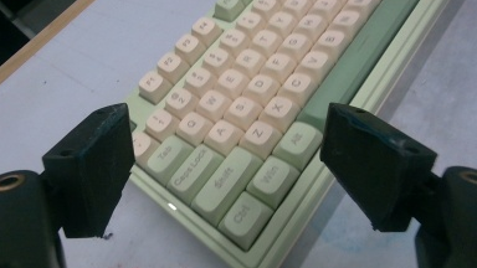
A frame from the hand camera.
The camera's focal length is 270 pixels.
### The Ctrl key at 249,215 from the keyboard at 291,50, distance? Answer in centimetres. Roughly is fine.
approximately 10 centimetres

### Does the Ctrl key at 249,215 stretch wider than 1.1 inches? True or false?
false

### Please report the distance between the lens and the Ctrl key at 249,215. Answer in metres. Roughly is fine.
approximately 0.12 metres

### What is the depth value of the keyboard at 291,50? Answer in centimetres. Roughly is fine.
approximately 17 centimetres

